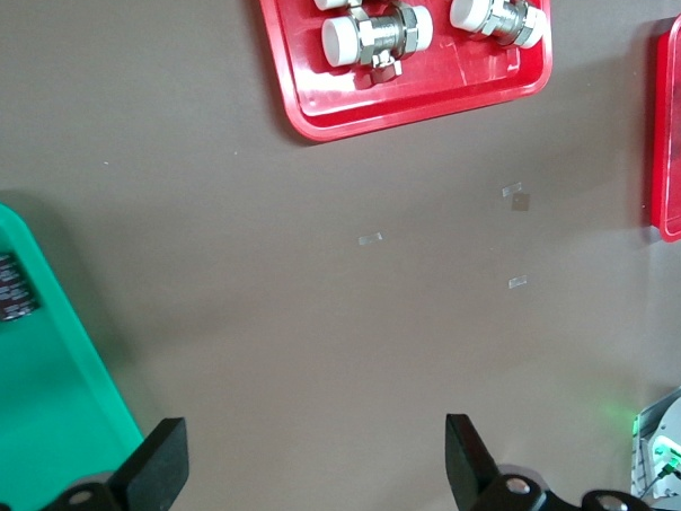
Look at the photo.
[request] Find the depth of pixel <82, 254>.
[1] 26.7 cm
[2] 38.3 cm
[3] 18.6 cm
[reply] 2
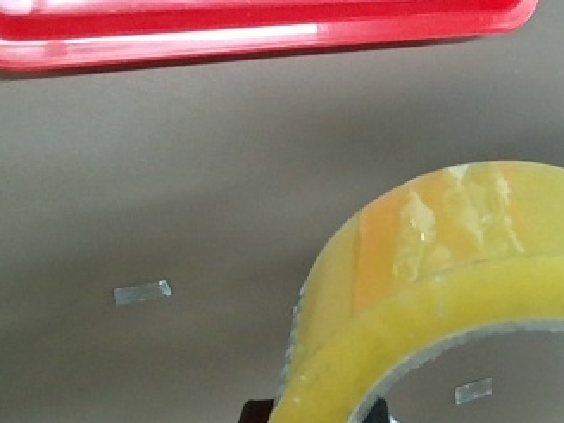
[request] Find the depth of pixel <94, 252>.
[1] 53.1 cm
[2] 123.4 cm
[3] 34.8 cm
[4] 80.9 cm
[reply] 3
